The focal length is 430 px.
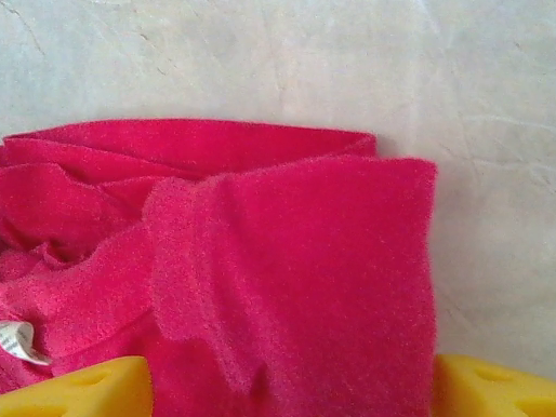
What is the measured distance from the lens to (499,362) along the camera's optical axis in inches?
3.80

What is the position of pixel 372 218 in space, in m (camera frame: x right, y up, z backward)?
(0.019, -0.002, -0.087)

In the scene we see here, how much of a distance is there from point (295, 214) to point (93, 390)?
51 millimetres

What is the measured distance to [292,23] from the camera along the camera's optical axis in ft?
0.382

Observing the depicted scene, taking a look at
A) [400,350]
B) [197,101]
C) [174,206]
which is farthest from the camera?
[197,101]

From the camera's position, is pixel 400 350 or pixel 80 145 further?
pixel 80 145

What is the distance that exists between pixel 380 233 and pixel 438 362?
29mm

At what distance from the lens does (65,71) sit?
0.560 ft

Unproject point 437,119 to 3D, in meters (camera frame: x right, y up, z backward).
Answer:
(0.037, 0.021, -0.099)

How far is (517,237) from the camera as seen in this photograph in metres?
0.092

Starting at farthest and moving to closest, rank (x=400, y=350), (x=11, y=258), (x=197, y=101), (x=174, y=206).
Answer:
(x=11, y=258), (x=197, y=101), (x=174, y=206), (x=400, y=350)

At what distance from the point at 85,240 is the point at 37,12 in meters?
0.101

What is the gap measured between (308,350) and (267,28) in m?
0.088

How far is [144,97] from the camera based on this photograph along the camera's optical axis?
0.487ft

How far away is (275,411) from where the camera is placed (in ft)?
0.303

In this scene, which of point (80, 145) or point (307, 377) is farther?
point (80, 145)

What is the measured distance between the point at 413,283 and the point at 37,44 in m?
0.180

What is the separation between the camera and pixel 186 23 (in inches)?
5.35

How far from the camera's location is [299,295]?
0.290 feet

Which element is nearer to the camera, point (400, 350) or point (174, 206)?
point (400, 350)

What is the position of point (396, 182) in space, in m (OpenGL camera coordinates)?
(0.025, 0.005, -0.088)

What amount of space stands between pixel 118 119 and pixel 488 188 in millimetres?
126

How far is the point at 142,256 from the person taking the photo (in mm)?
120
